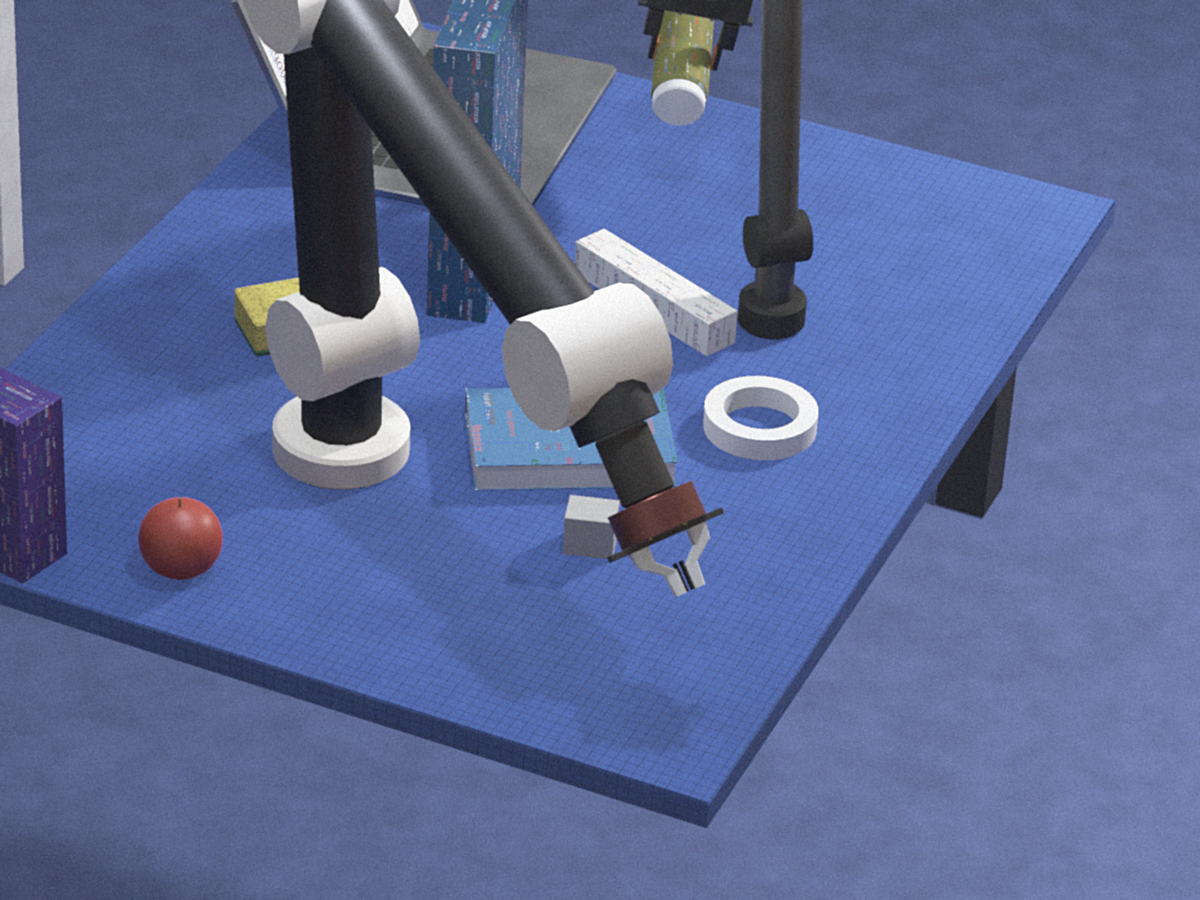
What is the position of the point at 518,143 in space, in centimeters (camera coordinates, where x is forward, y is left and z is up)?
(438.5, 8.5, 31.9)

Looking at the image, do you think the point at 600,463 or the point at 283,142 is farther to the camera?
the point at 283,142

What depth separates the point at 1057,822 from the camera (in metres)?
5.144

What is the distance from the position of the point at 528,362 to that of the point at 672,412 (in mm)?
574

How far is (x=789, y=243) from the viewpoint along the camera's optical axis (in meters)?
4.263

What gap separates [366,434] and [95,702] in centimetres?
129.2

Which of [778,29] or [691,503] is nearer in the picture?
[691,503]

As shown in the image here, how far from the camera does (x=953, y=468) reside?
18.505 feet

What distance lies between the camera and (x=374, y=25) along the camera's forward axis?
3.795m

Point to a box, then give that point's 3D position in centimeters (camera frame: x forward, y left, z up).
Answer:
(664, 287), at (431.7, -6.6, 16.7)

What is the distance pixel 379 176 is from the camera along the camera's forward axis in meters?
4.527

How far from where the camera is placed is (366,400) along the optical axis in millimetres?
4046

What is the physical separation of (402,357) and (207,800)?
122.2 cm

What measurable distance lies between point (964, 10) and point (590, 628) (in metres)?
3.128

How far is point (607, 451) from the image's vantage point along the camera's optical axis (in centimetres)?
364.9

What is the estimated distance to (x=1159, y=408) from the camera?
19.378 feet

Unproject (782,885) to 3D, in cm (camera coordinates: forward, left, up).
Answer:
(502.4, -21.8, -52.0)

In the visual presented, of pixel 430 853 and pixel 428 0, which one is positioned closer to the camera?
pixel 430 853
